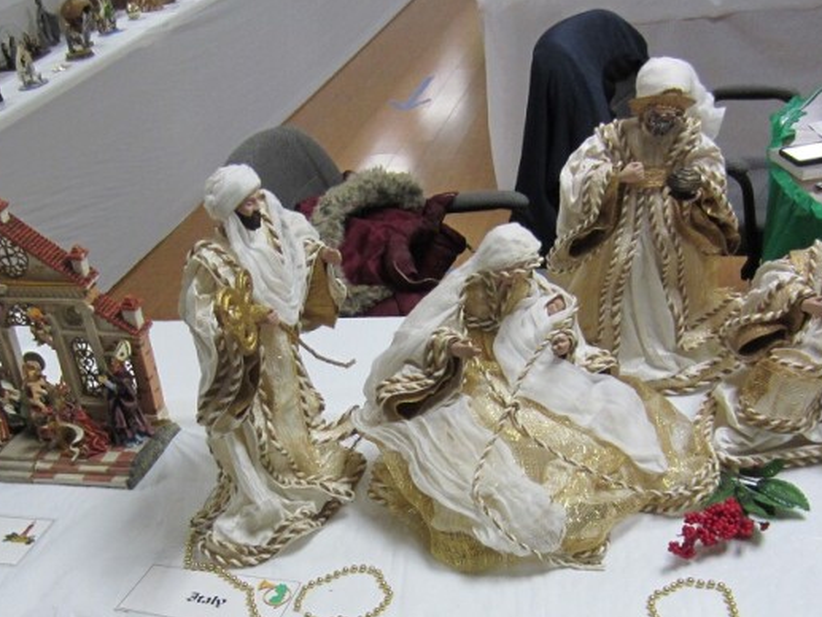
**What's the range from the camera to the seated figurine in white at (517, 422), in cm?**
111.7

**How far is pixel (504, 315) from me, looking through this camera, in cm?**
115.7

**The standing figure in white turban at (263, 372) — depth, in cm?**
113.5

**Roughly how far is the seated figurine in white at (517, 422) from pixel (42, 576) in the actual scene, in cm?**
47.6

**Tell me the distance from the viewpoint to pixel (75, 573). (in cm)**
115.9

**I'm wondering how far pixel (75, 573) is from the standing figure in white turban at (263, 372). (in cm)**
26.5

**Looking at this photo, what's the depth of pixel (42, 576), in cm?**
116.2

